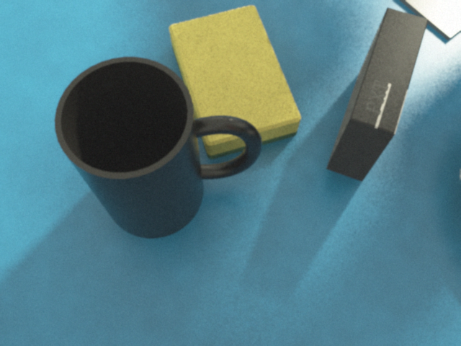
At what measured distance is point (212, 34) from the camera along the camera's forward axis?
0.357m

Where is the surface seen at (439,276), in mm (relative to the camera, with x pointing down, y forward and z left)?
(66, 317, -134)

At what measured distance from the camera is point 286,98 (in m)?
0.337

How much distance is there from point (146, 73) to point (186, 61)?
3.65 inches

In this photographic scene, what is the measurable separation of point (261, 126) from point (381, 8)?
15.9cm

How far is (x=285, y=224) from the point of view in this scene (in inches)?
12.96

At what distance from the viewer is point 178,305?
0.309 metres

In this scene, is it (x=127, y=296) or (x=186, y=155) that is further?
(x=127, y=296)

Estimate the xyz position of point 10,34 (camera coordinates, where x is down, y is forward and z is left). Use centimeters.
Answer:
(-10.8, 38.6, 17.2)

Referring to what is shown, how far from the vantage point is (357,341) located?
0.989 ft

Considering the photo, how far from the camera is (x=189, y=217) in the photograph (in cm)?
32.0

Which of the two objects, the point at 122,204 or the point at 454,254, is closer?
the point at 122,204

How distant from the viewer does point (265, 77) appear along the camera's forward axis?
343 millimetres

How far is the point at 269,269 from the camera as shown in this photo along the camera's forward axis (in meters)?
0.318

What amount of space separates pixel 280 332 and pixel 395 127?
0.140m

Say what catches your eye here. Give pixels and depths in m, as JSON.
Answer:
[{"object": "box", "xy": [378, 94], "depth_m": 0.283}]

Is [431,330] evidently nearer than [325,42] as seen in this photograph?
Yes

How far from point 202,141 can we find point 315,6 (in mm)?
150
